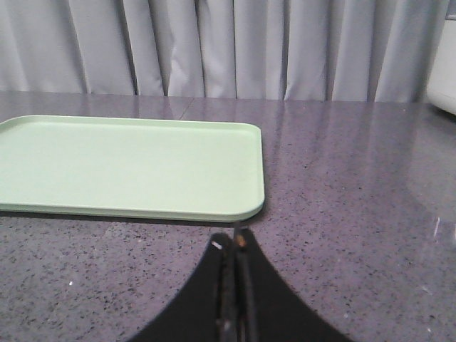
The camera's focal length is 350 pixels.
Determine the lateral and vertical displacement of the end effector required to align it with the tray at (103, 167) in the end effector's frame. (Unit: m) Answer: Left by 0.144 m, then down by 0.074 m
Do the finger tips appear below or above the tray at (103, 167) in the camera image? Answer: Below
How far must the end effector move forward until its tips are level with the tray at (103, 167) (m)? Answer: ~0.274 m
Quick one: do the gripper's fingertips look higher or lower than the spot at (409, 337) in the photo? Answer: Higher
